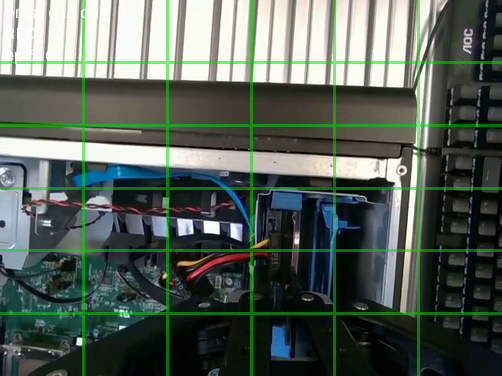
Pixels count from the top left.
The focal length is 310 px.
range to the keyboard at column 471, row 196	27.6 cm.
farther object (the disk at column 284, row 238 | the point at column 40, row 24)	The point at column 40, row 24.
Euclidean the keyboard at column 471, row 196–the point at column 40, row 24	49.8 cm.
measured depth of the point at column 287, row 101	15.4 cm.
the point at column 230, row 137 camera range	15.8 cm.
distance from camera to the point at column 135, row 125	16.3 cm.
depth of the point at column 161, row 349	8.6 cm.
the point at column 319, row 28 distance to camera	32.7 cm.
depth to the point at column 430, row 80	30.9 cm.
